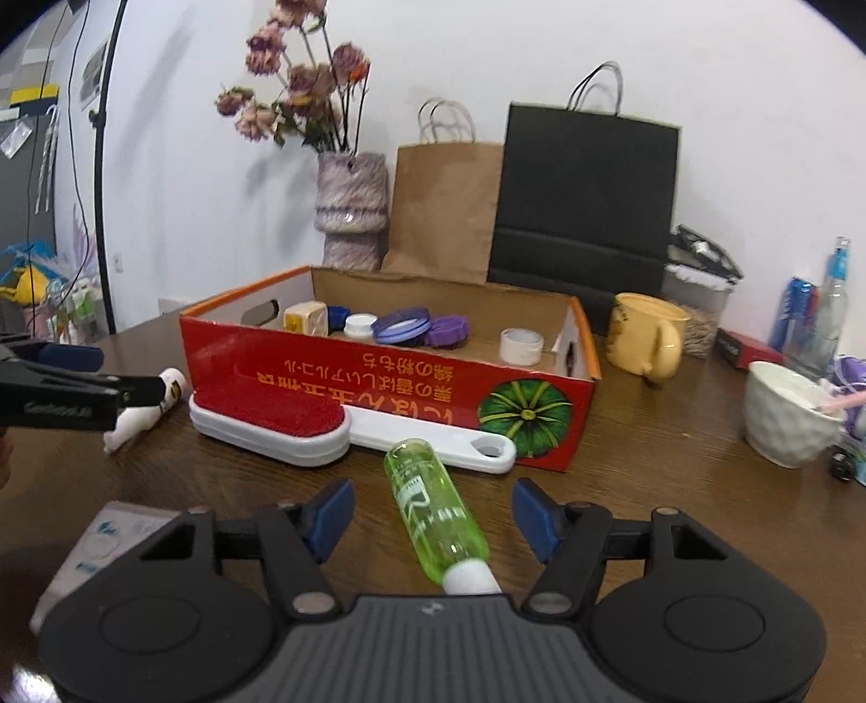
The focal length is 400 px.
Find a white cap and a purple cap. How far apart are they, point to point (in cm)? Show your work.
White cap: pixel (470, 577), depth ≈ 15.2 cm
Purple cap: pixel (449, 330), depth ≈ 42.2 cm
Difference across the image ≈ 13.9 cm
Depth difference = 42.2 - 15.2 = 27.0 cm
Total distance = √(difference across the image² + depth difference²) = √(13.9² + 27.0²) = 30.4 cm
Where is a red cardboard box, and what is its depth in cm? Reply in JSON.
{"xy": [464, 386], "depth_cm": 24.6}
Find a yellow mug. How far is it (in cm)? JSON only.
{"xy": [648, 328], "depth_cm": 39.3}
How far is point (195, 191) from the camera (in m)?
0.905
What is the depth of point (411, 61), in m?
0.566
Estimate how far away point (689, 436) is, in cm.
30.8
